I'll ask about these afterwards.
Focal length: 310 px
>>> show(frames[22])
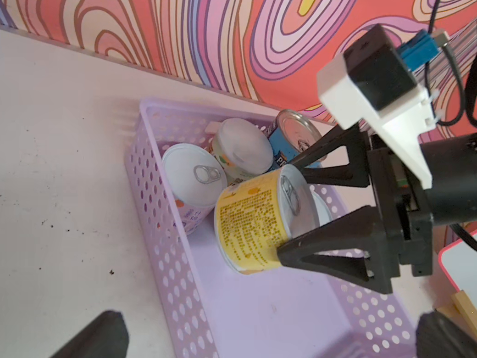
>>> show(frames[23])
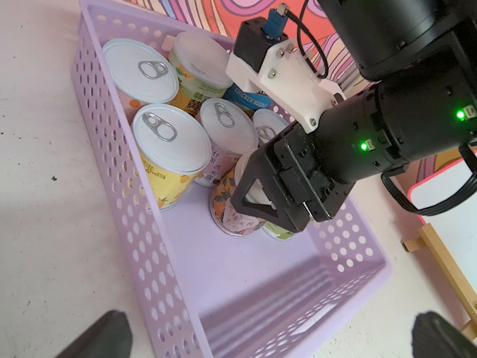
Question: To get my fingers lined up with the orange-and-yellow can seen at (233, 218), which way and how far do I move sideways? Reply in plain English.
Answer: It's 1.5 in to the left.

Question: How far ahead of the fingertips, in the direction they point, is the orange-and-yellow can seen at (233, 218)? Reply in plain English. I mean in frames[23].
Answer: Approximately 7.4 in.

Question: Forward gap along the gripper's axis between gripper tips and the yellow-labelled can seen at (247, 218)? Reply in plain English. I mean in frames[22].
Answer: Something like 5.2 in.

